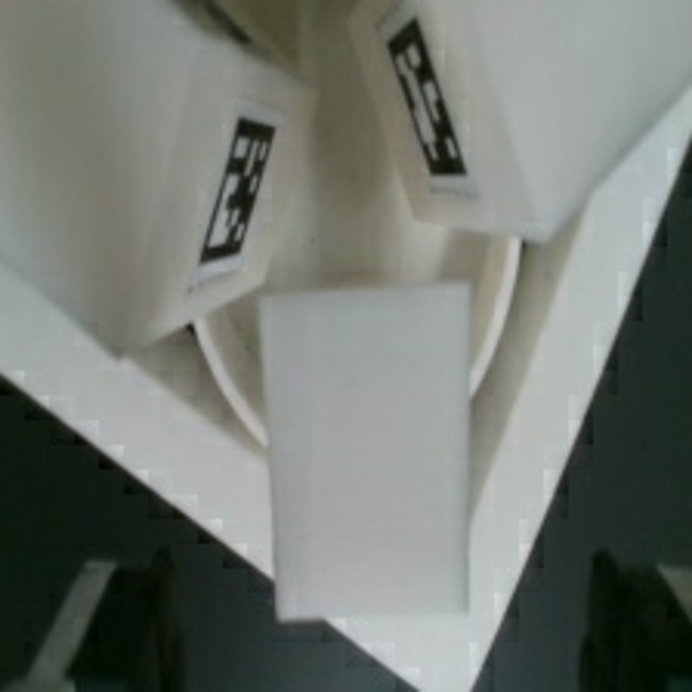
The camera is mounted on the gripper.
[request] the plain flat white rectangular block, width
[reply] 3.4 cm
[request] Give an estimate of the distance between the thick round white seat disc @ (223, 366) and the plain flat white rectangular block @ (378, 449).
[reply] 7.4 cm
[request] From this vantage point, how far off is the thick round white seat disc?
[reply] 14.4 cm
